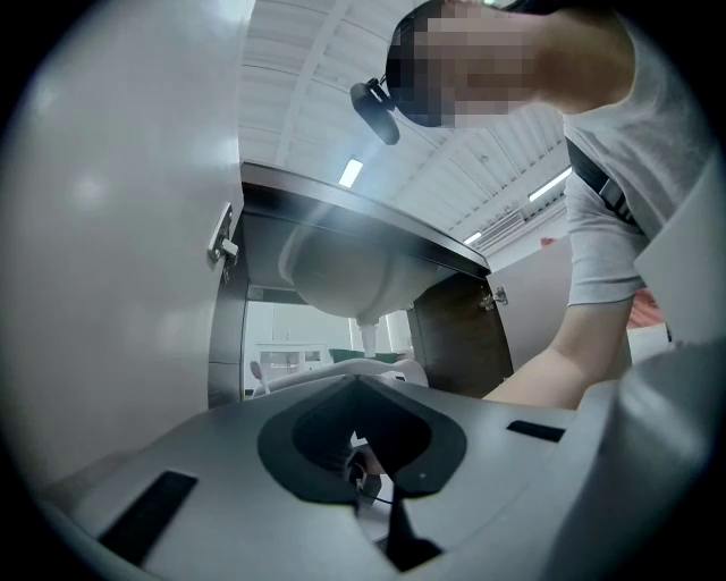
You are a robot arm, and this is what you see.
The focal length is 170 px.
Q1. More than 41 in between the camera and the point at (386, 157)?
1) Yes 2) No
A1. 1)

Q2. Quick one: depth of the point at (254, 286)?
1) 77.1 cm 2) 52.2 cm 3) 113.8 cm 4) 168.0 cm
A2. 2)

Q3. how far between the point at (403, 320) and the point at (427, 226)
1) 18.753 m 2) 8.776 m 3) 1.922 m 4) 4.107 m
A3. 4)

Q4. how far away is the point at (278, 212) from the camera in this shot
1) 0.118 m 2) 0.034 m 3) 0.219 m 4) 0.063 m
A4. 3)

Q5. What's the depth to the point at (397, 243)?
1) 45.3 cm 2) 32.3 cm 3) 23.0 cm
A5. 2)

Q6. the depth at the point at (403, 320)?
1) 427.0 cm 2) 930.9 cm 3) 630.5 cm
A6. 1)

